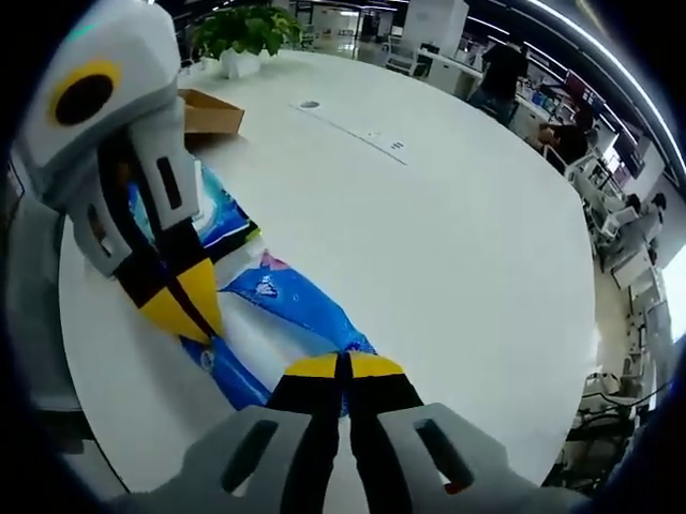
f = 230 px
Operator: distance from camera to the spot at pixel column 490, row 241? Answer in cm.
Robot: The range from the camera to the spot at pixel column 490, row 241 is 24.3 centimeters.
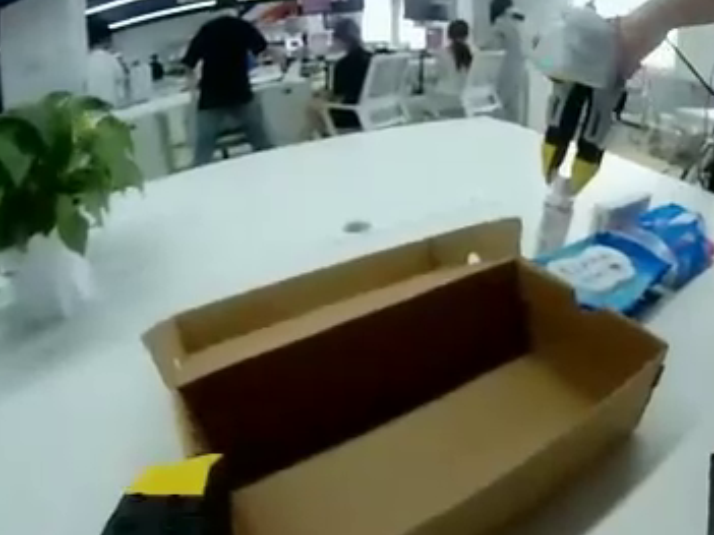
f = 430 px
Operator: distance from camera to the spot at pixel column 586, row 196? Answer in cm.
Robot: The range from the camera to the spot at pixel column 586, row 196 is 67.3 centimeters.
